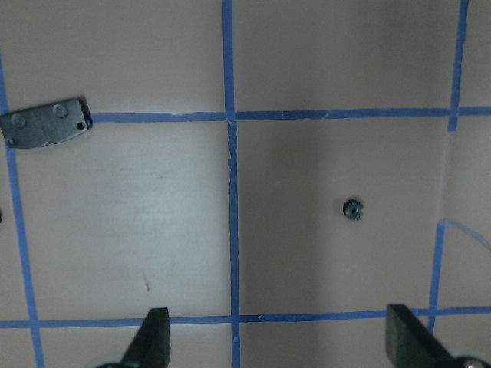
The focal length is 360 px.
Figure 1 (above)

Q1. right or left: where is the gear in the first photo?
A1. right

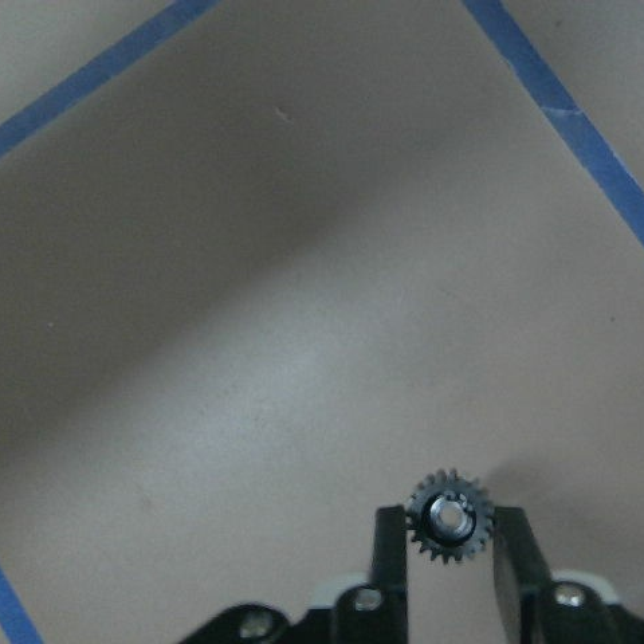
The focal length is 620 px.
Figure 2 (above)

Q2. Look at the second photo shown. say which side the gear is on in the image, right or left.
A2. right

